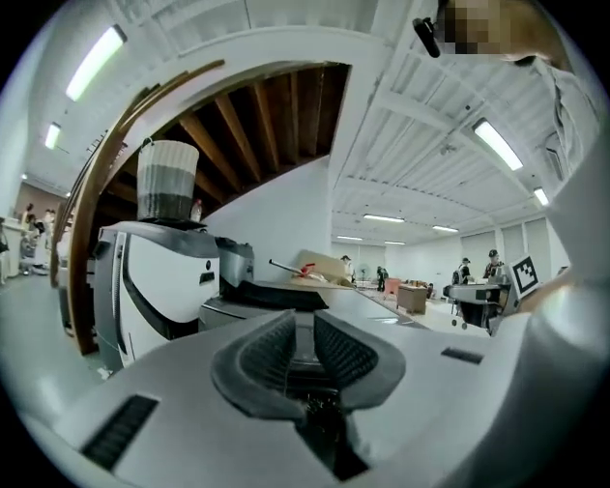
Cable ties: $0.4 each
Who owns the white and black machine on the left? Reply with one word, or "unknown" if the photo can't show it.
Unknown

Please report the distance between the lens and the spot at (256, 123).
3 feet.

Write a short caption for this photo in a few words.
Gripper's view of a busy workshop

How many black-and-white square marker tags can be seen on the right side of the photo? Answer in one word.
One

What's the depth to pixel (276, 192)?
6 feet.

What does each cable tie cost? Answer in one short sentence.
Each cable tie costs $0.4.

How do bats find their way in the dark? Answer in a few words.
Mostly by using echolocation

